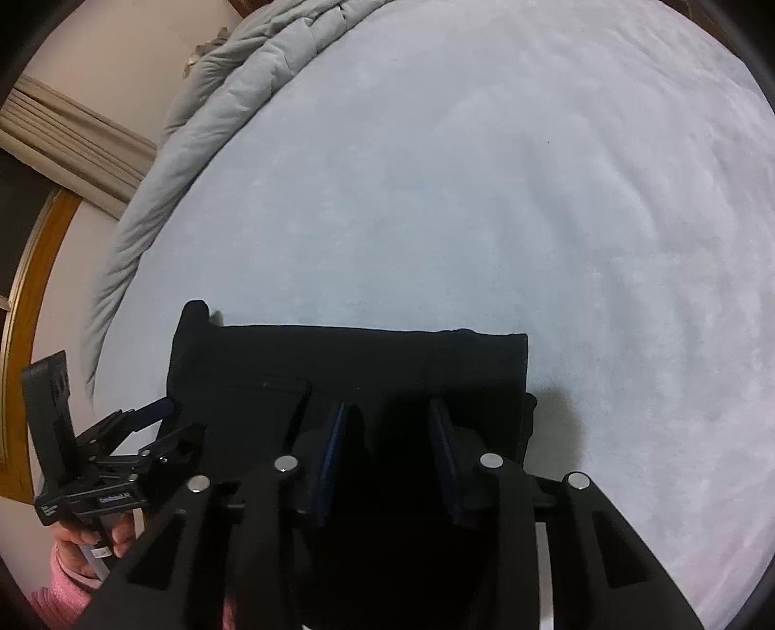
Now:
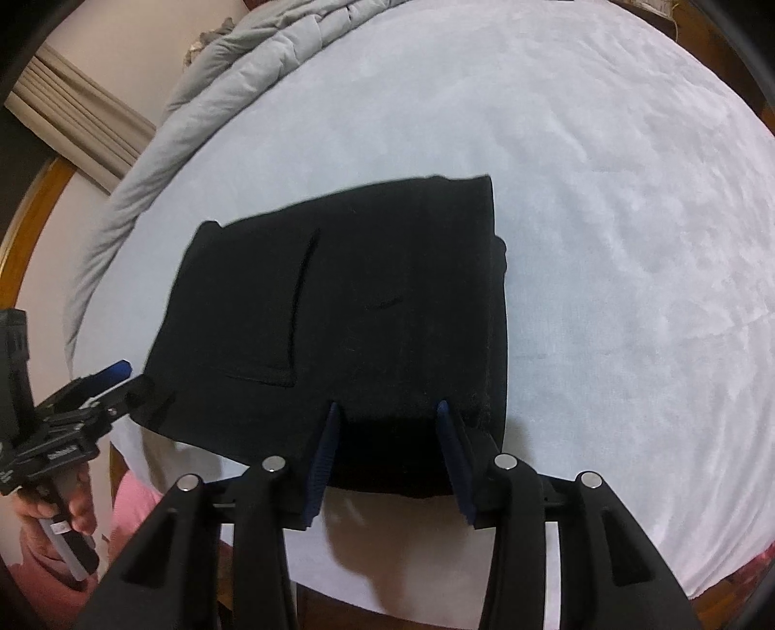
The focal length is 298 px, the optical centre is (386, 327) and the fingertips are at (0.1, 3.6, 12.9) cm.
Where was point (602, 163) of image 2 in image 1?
[672, 238]
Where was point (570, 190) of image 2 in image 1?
[632, 294]
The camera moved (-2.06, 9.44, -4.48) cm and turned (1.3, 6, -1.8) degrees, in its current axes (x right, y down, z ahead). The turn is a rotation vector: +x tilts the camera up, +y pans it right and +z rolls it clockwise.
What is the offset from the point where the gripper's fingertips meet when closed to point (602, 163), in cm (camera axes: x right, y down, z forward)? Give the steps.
In image 1: (672, 238)
Lens distortion: too large to triangulate
Depth by eye: about 17.4 cm
Right of the camera: about 18.4 cm
Down from the camera: about -14.0 cm
Offset = (right, down, depth) - fingertips = (18.4, -14.0, 17.4) - (0.1, 3.6, 12.9) = (18.3, -17.6, 4.5) cm
Between the fingers? no
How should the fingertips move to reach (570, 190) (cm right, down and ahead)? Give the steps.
In image 1: (632, 294)
Lens distortion: too large to triangulate
Depth by eye: about 17.9 cm
Right of the camera: about 14.2 cm
Down from the camera: about -10.6 cm
Offset = (right, down, depth) - fingertips = (14.2, -10.6, 17.9) - (0.1, 3.6, 12.9) = (14.1, -14.2, 5.0) cm
Between the fingers? no
